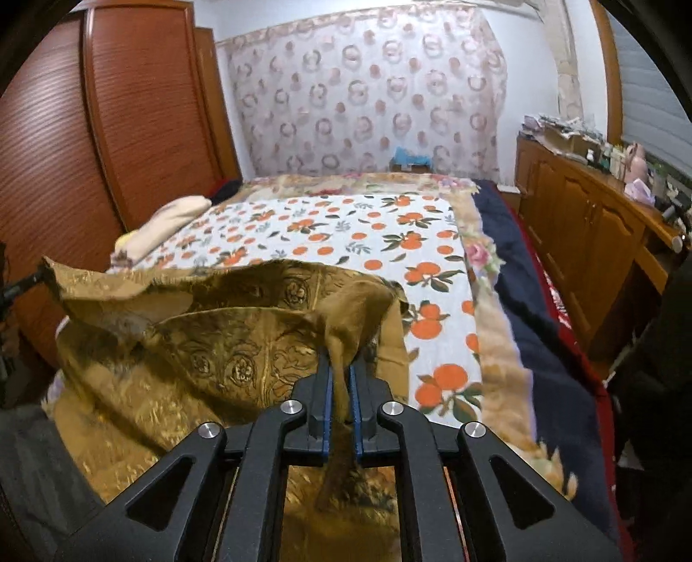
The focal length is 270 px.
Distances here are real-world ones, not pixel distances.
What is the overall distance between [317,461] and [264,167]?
256.1 cm

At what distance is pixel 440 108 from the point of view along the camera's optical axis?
158.5cm

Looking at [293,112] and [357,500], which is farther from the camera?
[293,112]

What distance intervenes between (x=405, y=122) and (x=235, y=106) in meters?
1.508

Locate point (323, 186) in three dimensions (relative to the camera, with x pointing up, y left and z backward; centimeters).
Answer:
(54.8, 8.0, -139.1)

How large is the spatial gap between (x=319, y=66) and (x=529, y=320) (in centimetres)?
218.8

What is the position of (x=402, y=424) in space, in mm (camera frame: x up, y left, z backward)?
(-40, -19, -68)

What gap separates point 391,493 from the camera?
120 mm

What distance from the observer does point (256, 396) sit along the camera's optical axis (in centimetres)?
14.9

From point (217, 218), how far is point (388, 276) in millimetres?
405

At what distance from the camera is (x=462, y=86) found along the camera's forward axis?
1.406 metres

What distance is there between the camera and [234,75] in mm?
1678

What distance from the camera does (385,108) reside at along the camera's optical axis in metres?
1.714

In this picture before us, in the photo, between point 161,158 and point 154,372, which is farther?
point 161,158

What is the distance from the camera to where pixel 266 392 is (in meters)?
0.148

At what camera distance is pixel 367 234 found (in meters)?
0.363

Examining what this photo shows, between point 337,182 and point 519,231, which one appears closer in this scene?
point 519,231

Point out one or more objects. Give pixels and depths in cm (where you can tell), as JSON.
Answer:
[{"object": "ring-patterned curtain", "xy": [368, 95]}, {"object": "dark blue blanket", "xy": [519, 277], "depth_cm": 62.2}, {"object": "floral bedspread", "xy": [472, 255], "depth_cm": 72.0}, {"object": "wooden cabinet", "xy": [584, 216]}, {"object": "garment", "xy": [242, 342]}]
